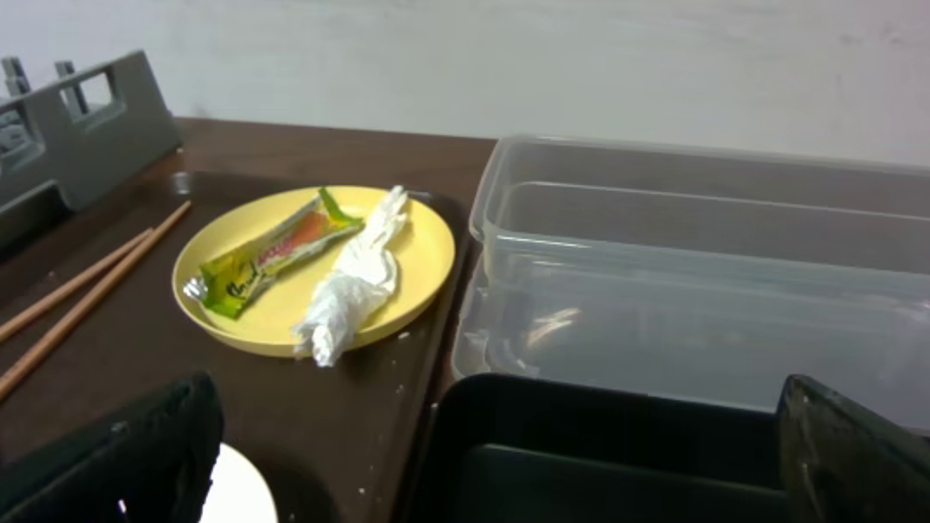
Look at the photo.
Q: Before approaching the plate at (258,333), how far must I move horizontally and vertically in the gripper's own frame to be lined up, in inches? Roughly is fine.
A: 6 in to the left, 5 in down
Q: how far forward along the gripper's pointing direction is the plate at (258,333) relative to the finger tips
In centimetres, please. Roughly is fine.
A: Approximately 21 cm
